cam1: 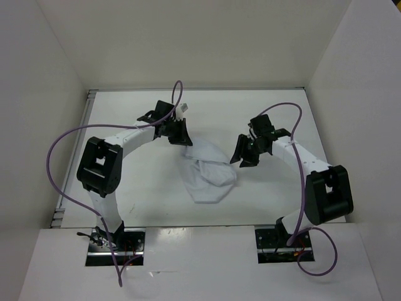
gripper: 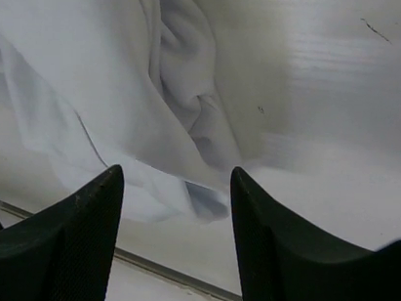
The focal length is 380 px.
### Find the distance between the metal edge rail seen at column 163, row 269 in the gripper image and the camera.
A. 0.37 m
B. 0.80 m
A. 0.37 m

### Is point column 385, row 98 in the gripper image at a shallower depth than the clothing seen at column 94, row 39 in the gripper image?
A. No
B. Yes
A. No

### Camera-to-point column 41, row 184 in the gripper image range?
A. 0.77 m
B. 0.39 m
B. 0.39 m

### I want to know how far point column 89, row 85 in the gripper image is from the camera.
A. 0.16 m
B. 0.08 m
A. 0.16 m

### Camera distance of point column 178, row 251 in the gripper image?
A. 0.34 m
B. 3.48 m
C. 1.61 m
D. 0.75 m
A. 0.34 m

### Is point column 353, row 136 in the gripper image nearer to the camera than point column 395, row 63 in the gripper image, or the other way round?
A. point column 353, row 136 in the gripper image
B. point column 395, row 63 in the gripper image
B. point column 395, row 63 in the gripper image

